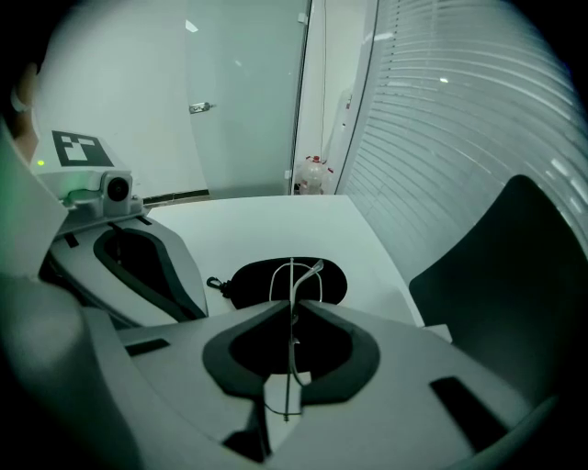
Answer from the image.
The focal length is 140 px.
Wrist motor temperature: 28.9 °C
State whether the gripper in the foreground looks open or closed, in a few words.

Closed or nearly closed

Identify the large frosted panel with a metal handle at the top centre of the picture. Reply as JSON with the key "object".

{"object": "glass door"}

depth of the case seen at (253, 280)

187 millimetres.

Report the depth value at the point at (307, 186).

1510 millimetres.

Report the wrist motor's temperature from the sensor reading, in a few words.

28.9 °C

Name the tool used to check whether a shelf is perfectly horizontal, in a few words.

A spirit level

Ranking the point at (263, 250) and the point at (278, 186) by distance from the camera, which comes out farther?

The point at (278, 186).

Would the point at (367, 118) be farther from the viewpoint than the point at (222, 305)?

Yep.

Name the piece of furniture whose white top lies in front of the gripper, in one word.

Table

